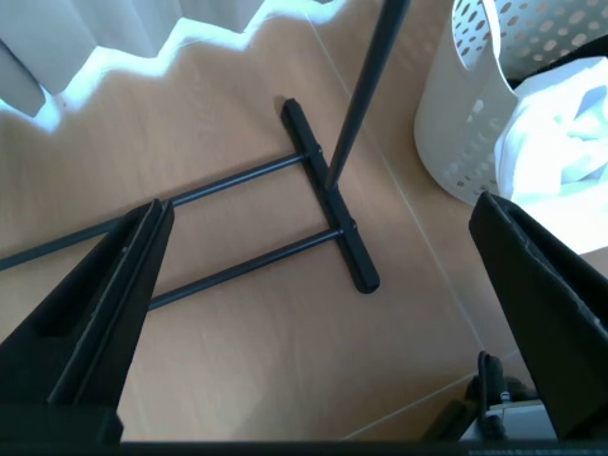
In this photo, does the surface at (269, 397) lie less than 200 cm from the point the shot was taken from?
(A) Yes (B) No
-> (A)
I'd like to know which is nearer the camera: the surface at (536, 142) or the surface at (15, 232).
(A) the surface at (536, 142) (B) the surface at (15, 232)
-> (A)
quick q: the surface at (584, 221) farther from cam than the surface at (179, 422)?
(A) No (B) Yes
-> (A)
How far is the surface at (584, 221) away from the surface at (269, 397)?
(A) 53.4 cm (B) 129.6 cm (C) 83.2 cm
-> (A)
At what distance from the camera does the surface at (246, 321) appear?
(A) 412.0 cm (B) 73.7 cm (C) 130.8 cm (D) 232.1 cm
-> (B)
